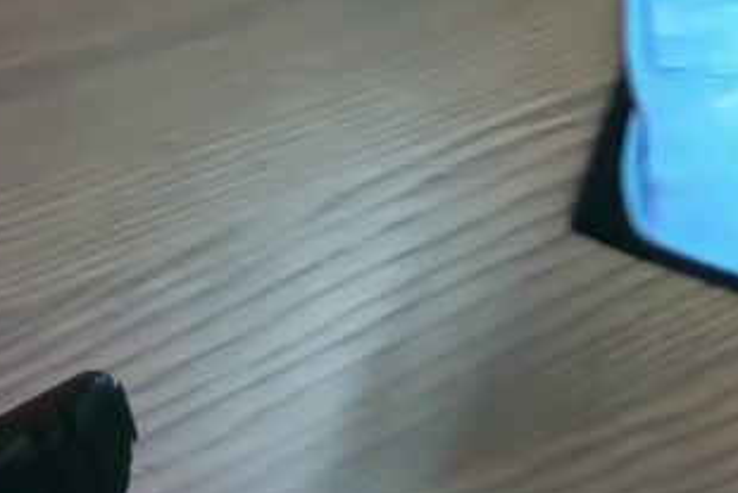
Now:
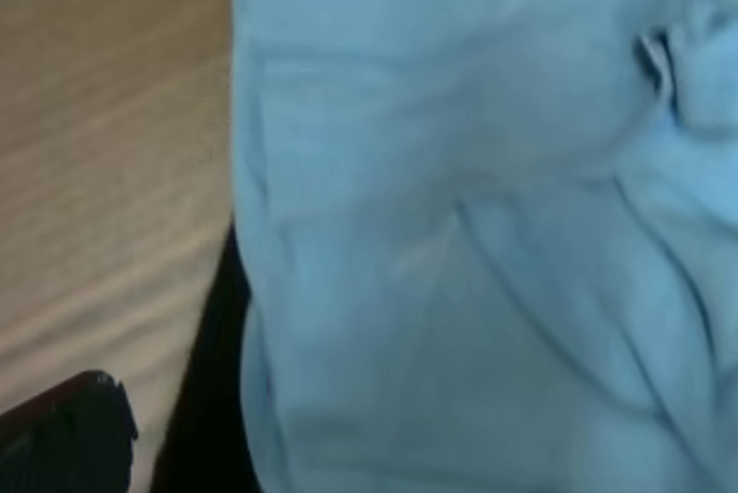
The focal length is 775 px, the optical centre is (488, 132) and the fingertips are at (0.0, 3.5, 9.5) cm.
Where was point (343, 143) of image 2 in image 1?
[693, 31]
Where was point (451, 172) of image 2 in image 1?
out of view
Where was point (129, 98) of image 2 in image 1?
out of view
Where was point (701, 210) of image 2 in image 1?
out of view
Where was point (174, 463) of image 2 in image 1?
[585, 197]
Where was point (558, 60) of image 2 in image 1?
out of view
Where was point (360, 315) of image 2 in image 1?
[697, 129]
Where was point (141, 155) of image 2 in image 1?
[571, 30]
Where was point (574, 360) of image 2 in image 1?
out of view
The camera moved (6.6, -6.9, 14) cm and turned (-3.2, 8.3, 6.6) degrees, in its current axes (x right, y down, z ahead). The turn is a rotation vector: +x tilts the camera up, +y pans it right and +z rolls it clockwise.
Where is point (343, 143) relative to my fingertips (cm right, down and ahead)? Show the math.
Match in image 1: (693, 31)
Lens distortion: small
Corrected for the turn = (693, 31) rotated by (3.2, -8.3, -6.6) degrees = (563, -26)
Parallax in x = 563 - 343 = 220 px
Pixels from centre = 563 - 488 = 75 px
Depth = (focal length * move right - pixels from centre * move ahead) / parallax = (775 * 6.6 - 75 * 14) / 220 = (5115 - 1050) / 220 = 4065 / 220 = 18.5 cm
Right of the camera = (x - centre x) * depth / focal length = (343 - 488) * 18.5 / 775 = -3.5 cm
Down from the camera = (y - centre y) * depth / focal length = (143 - 132) * 18.5 / 775 = 0.3 cm
Offset = (right, down, depth) - fingertips = (-3.5, 0.3, 18.5) - (0.0, 3.5, 9.5) = (-3.5, -3.2, 9.0) cm
Between the fingers? no
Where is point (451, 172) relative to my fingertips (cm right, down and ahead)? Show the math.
Match in image 1: out of view, so can't triangulate
Depth by eye ~ 18.7 cm
Right of the camera = (x - centre x) * depth / focal length = (451 - 488) * 18.7 / 775 = -0.9 cm
Down from the camera = (y - centre y) * depth / focal length = (172 - 132) * 18.7 / 775 = 1.0 cm
Offset = (right, down, depth) - fingertips = (-0.9, 1.0, 18.7) - (0.0, 3.5, 9.5) = (-0.9, -2.5, 9.2) cm
Between the fingers? no
